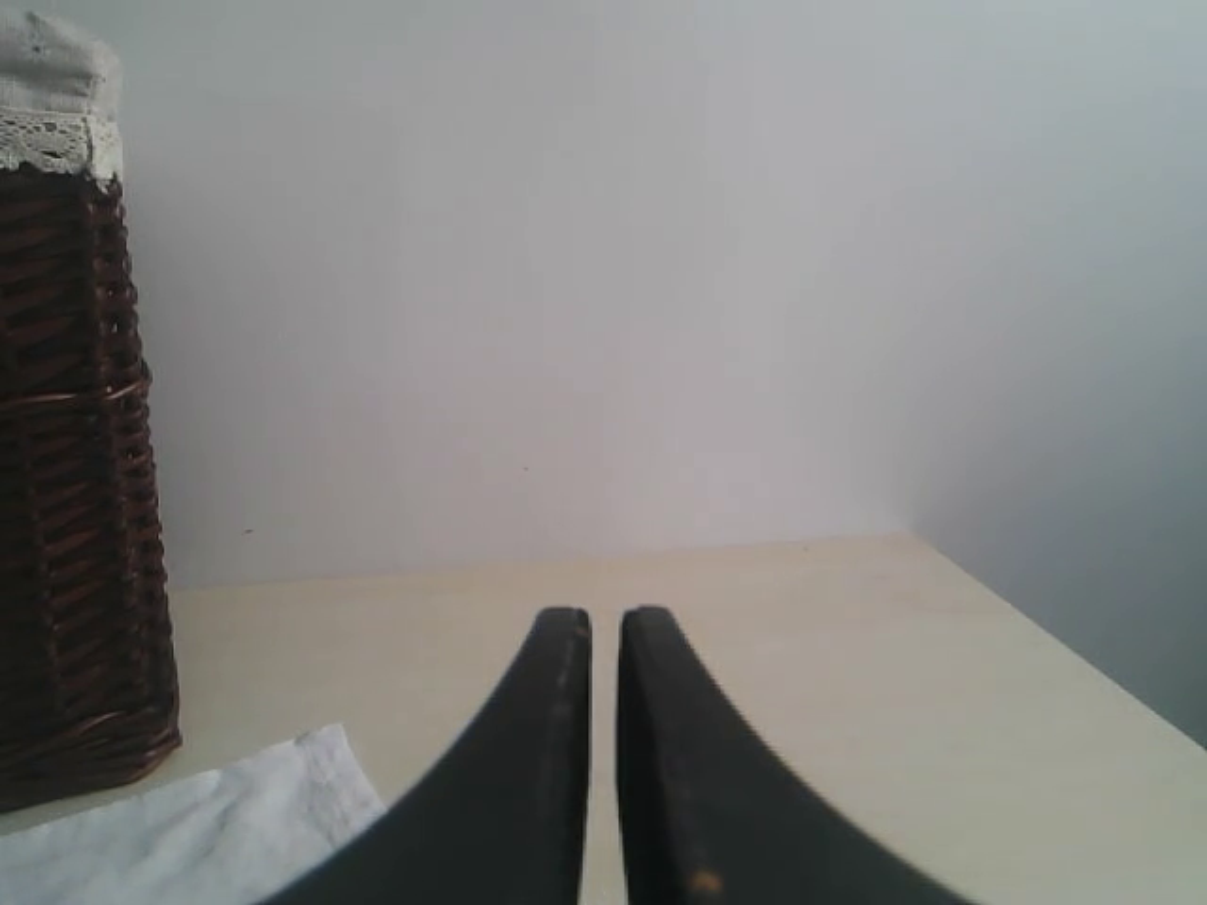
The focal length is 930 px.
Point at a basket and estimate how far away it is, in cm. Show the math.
Location: (66, 474)
Edge pixels: (90, 36), (90, 790)
Span in the image = 790 − 36 = 754 px
Actual span ≈ 37.6 cm
Depth = focal length × actual span ÷ span in the image = 930 × 37.6 ÷ 754 = 46.4 cm
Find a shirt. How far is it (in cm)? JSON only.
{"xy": [191, 830], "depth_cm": 46.8}
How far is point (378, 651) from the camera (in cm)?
64.2
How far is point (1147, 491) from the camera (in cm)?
86.6
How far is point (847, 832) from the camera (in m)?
0.07
